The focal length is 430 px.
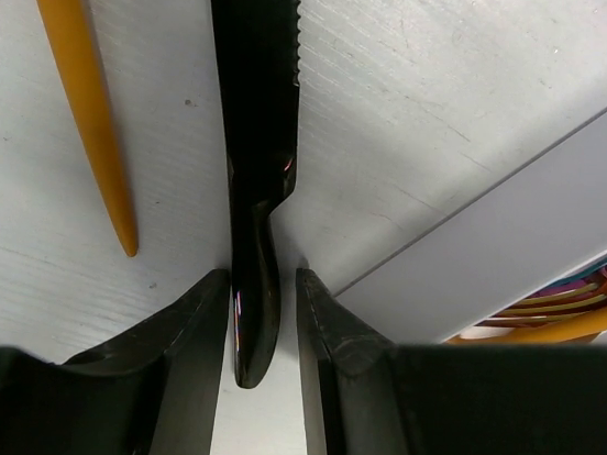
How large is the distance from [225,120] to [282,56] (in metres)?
0.021

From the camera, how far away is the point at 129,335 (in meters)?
0.085

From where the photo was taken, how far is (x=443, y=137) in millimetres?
122

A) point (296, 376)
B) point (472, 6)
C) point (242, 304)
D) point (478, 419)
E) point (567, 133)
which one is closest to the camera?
point (478, 419)

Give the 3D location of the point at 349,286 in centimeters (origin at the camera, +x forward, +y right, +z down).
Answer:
(15.7, 1.6, 2.1)

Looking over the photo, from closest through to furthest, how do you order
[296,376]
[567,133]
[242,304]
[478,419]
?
[478,419] < [567,133] < [242,304] < [296,376]

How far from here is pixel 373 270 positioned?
153 millimetres

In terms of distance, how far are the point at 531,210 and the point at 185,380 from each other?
0.099 m

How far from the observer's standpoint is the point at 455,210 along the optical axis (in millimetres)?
139

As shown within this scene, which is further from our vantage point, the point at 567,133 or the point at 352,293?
the point at 352,293

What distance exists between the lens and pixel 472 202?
13.8 cm

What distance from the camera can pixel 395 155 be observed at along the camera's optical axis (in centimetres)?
12.4

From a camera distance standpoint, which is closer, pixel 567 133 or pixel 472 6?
pixel 472 6

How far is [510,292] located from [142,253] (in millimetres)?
108

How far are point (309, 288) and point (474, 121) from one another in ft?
0.210

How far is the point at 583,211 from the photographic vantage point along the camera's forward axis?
11.0cm

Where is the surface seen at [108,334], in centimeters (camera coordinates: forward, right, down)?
(16.2, -7.6, 4.2)

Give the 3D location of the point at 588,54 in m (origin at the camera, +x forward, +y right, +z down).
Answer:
(0.111, 0.071, -0.043)

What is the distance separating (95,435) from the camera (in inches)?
1.90

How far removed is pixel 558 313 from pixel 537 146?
54 millimetres

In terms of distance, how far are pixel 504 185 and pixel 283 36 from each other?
3.10 inches

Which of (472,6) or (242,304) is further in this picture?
(242,304)

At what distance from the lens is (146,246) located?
136 mm
